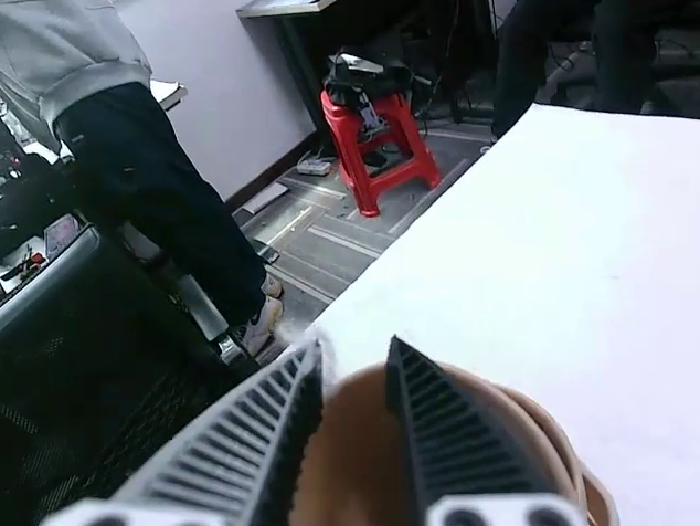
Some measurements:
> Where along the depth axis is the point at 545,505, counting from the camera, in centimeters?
The depth is 7.4 cm.
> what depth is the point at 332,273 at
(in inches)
67.9 in.
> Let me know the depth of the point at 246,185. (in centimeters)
That's 229.4 cm.
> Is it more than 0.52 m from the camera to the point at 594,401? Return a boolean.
False
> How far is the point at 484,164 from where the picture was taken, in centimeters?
About 52.9 cm.
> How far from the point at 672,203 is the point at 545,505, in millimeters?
Somewhere around 429 mm.
